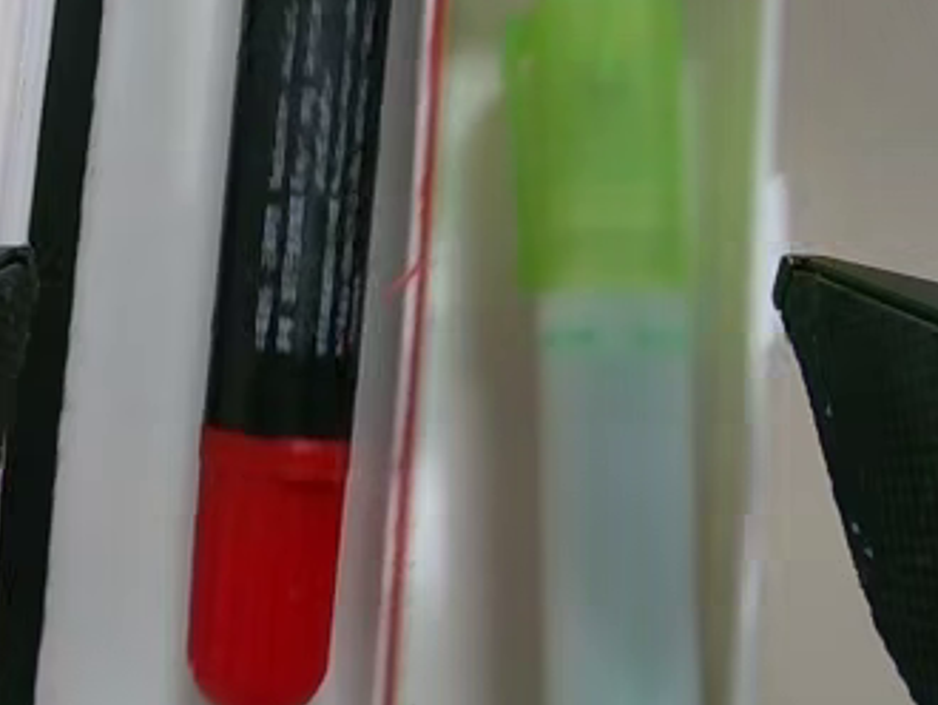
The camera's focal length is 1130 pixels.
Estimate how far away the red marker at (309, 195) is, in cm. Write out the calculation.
True span ≈ 1.8 cm
Endpoints: (229, 188), (374, 201)
Span in the image = sqrt((374 - 229)^2 + (201 - 188)^2) = 146 px
Depth = focal length * true span / span in the image = 1130 * 1.8 / 146 = 13.9 cm
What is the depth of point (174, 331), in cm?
15.2
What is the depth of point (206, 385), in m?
0.15
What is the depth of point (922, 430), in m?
0.08
